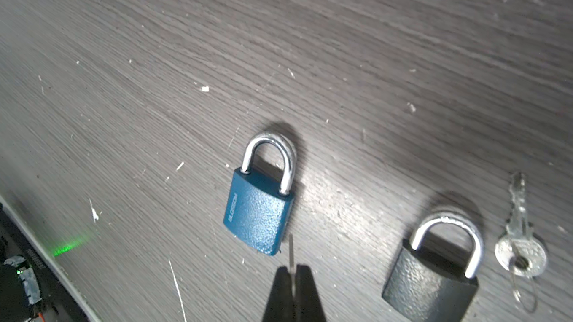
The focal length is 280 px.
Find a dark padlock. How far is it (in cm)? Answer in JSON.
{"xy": [431, 290], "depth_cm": 12.1}
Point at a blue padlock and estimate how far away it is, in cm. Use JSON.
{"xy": [259, 201], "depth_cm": 15.5}
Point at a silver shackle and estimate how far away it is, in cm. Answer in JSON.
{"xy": [270, 138], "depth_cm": 15.2}
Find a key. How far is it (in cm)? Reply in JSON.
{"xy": [520, 251], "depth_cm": 11.4}
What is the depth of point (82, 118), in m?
0.246
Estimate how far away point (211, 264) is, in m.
0.197
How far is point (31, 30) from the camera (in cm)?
26.4
